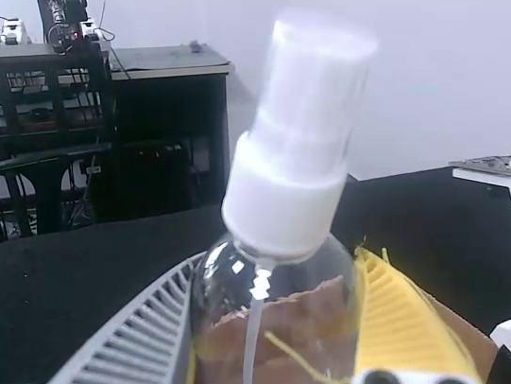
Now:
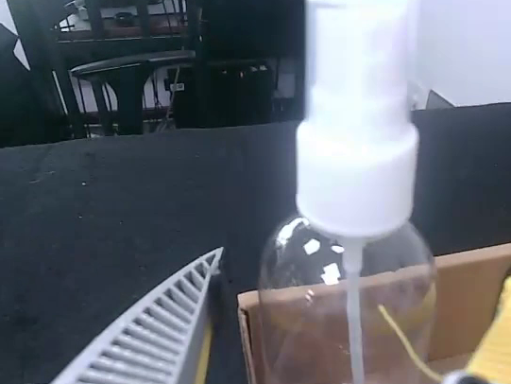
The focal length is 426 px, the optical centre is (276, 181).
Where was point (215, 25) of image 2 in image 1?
[129, 111]
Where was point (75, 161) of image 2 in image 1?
[15, 257]
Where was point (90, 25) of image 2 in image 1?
[5, 121]
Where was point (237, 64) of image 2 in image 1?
[153, 145]
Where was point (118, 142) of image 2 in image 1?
[51, 239]
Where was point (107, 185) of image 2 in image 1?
[45, 275]
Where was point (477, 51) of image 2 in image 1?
[359, 126]
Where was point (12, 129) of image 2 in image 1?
out of view
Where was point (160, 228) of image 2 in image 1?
[93, 304]
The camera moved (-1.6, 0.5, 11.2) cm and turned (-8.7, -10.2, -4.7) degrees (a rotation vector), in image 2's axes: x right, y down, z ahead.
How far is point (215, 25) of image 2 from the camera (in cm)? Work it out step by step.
Match in image 1: (129, 111)
Lens distortion: small
Corrected for the turn = (129, 111) rotated by (8.7, 10.2, 4.7) degrees = (215, 38)
Disparity in y = 38 − 25 = 13 px
Pixels from centre = 38 − 181 = -143 px
Depth = (focal length × move down − pixels from centre × move ahead) ÷ disparity = (426 × 0.5 − (-143) × 11.2) ÷ 13 = (213 − (-1601.6)) ÷ 13 = 1814.6 ÷ 13 = 139.6 cm
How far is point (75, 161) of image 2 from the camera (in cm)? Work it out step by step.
Match in image 1: (15, 257)
Lens distortion: small
Corrected for the turn = (15, 257) rotated by (8.7, 10.2, 4.7) degrees = (110, 171)
Disparity in x = 110 − 75 = 35 px
Pixels from centre = 110 − 276 = -166 px
Depth = (focal length × move right − pixels from centre × move ahead) ÷ disparity = (426 × (-1.6) − (-166) × 11.2) ÷ 35 = (-681.6 − (-1859.2)) ÷ 35 = 1177.6 ÷ 35 = 33.6 cm
